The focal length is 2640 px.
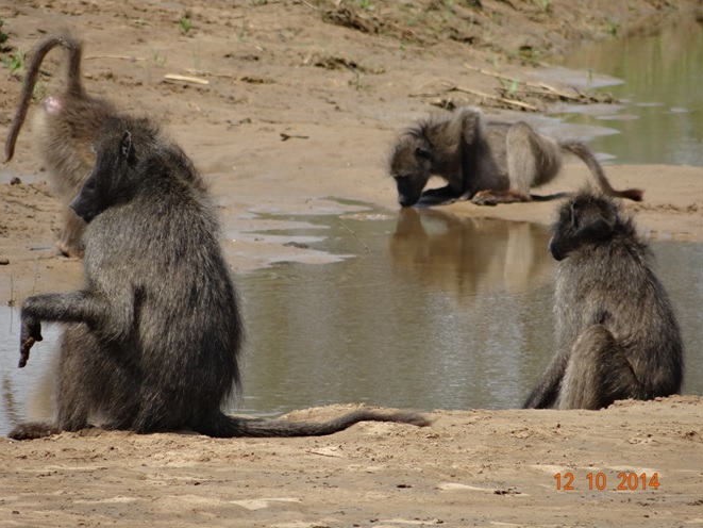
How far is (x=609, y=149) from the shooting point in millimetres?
32812

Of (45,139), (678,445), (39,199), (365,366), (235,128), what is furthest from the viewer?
(235,128)

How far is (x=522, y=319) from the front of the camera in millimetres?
18609

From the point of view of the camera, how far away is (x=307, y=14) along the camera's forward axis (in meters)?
41.5

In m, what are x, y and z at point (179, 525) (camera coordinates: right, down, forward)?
(-0.55, 0.83, 8.35)

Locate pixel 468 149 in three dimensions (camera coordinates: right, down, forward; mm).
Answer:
(1261, -1233, 28453)

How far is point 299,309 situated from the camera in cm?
1855

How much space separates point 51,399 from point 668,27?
47.6 metres

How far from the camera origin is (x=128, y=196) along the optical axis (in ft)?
38.8

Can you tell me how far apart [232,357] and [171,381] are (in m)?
0.43

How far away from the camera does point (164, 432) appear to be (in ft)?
38.3

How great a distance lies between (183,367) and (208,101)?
21.6 m

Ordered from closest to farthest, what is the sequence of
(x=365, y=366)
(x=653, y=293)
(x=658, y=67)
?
(x=653, y=293) < (x=365, y=366) < (x=658, y=67)

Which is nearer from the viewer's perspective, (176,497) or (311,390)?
(176,497)

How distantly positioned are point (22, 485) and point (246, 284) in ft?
34.5

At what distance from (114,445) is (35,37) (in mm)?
22364

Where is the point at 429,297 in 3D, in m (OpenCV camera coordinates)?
(0.58, 0.25, 19.87)

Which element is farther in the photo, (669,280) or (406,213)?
(406,213)

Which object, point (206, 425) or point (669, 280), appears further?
point (669, 280)

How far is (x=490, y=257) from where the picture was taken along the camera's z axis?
22.9 meters

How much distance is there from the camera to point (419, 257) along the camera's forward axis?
22.8m

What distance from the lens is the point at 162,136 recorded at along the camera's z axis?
1273 centimetres

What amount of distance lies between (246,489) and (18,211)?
1380 centimetres
